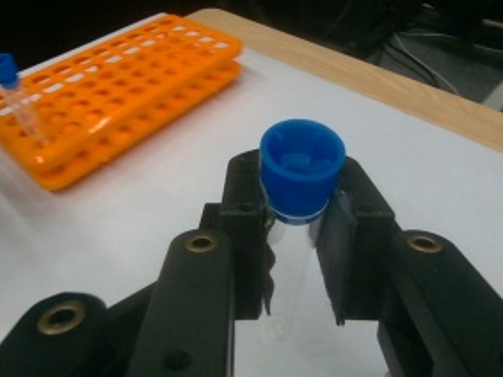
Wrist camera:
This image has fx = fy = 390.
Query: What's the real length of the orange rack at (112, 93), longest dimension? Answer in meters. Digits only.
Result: 0.239
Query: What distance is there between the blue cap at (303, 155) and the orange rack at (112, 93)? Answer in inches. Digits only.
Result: 11.7
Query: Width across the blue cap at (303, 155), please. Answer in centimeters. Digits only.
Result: 1.6
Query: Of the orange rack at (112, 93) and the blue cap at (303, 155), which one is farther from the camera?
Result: orange rack
